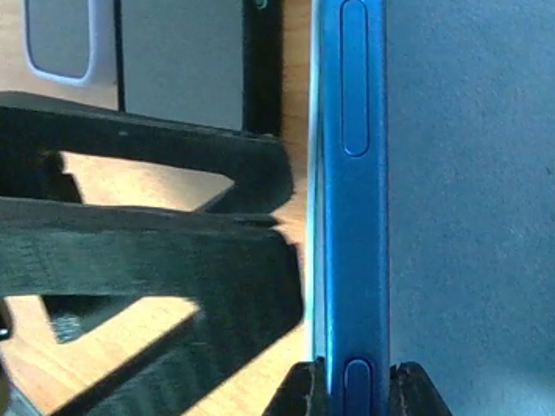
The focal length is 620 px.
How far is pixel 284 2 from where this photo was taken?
161 millimetres

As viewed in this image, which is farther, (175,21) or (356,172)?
(175,21)

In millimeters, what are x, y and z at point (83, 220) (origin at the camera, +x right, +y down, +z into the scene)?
(-26, 2, 87)

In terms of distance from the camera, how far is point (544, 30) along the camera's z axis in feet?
0.34

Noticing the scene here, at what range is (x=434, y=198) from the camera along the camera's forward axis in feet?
0.41

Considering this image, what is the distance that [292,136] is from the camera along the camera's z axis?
0.17 m

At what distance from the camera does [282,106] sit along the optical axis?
167mm

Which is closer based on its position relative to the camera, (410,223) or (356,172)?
(356,172)

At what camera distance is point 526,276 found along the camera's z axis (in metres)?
0.11

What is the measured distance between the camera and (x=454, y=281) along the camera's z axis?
0.12 metres

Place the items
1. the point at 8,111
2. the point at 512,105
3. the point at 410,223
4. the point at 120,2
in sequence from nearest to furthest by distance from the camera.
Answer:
the point at 512,105 < the point at 410,223 < the point at 8,111 < the point at 120,2

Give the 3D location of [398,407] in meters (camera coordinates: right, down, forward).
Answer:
(0.015, 0.025, 0.076)

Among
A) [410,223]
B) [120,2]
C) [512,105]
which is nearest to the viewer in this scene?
[512,105]

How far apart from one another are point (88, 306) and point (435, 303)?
9.1 cm

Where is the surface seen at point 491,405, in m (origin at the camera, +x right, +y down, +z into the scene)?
(0.043, 0.040, 0.120)

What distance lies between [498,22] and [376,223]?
0.06 metres

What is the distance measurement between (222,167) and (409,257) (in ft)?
0.17

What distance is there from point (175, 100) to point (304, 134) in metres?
0.05

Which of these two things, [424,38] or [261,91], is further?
[261,91]

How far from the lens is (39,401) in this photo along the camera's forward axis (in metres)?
0.36

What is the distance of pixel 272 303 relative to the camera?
0.306 ft

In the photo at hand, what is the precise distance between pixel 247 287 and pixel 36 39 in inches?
8.72
